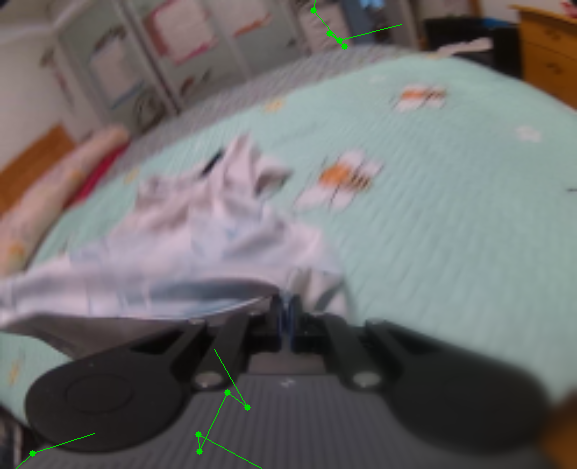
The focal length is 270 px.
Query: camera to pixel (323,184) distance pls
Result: 37.2 centimetres
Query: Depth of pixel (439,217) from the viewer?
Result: 25.3 centimetres
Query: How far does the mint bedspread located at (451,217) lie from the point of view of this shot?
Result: 24.7 centimetres
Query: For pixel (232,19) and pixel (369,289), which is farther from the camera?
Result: Pixel (232,19)
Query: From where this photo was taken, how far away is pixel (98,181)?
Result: 121.3 centimetres
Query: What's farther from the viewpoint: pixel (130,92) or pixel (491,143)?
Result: Pixel (130,92)
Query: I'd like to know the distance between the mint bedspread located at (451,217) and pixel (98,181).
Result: 160.4 centimetres
